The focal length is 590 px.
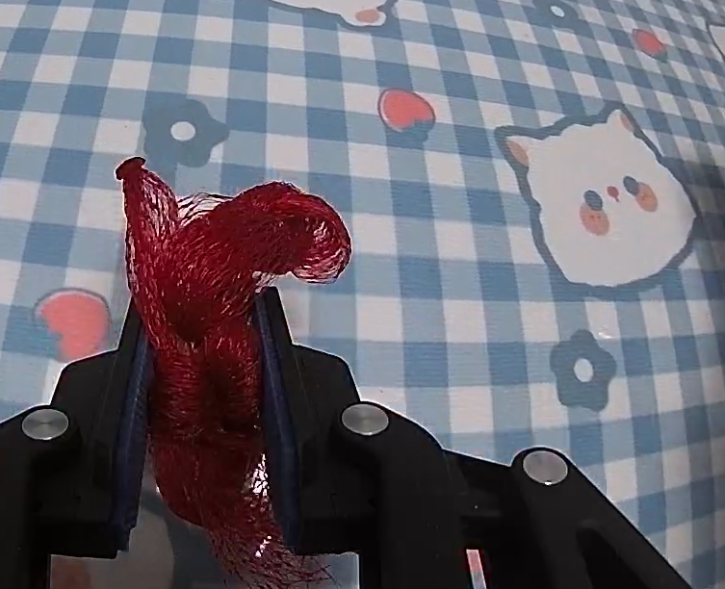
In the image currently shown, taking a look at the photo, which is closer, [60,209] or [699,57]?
[60,209]

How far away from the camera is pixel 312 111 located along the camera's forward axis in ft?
0.690

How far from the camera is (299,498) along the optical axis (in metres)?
0.075

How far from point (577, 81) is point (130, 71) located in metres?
0.205

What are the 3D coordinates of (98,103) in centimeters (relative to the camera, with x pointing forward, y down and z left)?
(18.6, -6.7, 9.2)

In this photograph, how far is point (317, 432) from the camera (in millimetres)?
85

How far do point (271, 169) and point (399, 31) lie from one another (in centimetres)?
9.8

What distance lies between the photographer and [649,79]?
285 millimetres

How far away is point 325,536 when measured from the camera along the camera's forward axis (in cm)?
7.5

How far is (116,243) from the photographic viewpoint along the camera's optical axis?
0.556ft

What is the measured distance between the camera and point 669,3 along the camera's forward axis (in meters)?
0.335

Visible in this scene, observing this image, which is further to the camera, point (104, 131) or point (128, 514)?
point (104, 131)

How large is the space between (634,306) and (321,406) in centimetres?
17.1

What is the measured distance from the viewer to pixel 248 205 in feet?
0.401

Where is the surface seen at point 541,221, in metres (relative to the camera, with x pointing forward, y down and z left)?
(0.220, -0.025, -0.070)

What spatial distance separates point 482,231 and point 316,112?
75mm

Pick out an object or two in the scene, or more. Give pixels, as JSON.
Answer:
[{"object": "red mesh net bag", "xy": [217, 272]}]

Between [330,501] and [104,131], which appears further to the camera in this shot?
[104,131]
